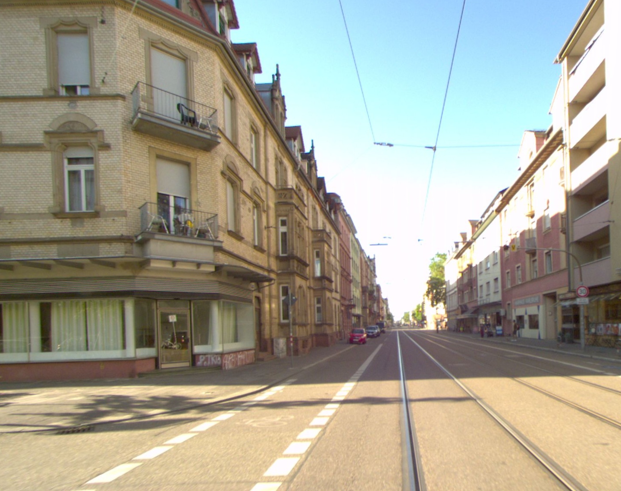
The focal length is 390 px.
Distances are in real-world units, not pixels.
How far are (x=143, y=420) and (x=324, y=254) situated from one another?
2423cm

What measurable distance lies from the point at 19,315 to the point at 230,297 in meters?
6.54

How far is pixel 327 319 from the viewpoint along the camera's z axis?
30889mm

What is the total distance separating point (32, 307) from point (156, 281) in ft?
13.2

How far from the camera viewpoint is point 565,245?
23.8 metres

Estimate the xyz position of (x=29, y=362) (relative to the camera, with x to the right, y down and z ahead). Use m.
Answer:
(-8.84, 3.94, 14.52)

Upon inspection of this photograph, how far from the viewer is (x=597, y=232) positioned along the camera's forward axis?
18602mm

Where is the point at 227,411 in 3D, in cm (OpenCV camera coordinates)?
(-173, 352, 841)

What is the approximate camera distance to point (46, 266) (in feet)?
47.3

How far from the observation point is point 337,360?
19.3m

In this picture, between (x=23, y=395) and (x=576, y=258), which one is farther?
(x=576, y=258)

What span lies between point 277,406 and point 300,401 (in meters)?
0.52

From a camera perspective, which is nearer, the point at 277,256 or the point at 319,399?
the point at 319,399

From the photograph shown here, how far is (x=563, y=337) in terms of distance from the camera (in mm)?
22654

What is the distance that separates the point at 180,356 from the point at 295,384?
28.2 feet

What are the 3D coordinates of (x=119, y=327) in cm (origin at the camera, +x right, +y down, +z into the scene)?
(-615, 285, 1456)

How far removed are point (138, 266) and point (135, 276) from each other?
344 millimetres

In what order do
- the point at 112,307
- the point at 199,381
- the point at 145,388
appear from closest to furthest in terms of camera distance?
the point at 145,388
the point at 199,381
the point at 112,307

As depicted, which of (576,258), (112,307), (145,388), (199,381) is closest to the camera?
(145,388)

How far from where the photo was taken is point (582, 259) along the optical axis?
2063 cm

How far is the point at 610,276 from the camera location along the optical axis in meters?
16.7

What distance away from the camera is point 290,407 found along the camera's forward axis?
27.2ft

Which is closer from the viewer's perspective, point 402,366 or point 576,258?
point 402,366
